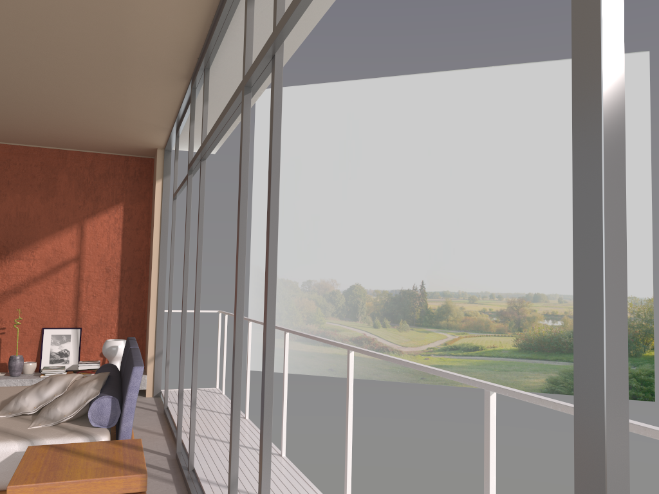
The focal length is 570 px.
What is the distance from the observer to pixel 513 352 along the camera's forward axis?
21.7m

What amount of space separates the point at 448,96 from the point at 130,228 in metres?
18.2

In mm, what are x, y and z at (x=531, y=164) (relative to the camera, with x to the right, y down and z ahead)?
(7781, -3189, 22010)

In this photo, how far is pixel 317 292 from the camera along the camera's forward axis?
2446cm

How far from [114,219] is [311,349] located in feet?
57.4

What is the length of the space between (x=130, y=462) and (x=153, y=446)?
7.98 ft

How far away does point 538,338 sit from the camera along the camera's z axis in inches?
846

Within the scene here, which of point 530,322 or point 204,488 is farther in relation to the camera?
point 530,322

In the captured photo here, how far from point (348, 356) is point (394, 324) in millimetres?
20242

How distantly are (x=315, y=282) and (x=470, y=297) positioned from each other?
256 inches

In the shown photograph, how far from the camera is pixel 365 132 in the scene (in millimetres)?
24299

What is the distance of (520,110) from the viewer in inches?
878

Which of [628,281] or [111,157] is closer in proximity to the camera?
[111,157]

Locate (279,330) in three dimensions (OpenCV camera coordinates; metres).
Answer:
(-2.18, 3.66, 24.90)

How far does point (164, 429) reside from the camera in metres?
5.58

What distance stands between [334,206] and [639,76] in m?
12.6

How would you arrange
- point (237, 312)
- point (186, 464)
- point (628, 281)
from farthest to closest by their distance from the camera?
point (628, 281), point (186, 464), point (237, 312)

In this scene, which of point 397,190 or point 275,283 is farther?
point 397,190

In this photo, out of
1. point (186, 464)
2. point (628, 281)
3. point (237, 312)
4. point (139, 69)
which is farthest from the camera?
point (628, 281)

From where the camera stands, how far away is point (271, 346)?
227 cm

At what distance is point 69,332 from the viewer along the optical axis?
736 centimetres

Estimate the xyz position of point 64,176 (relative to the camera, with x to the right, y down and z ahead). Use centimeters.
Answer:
(-347, -92, 747)

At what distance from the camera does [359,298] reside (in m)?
23.8
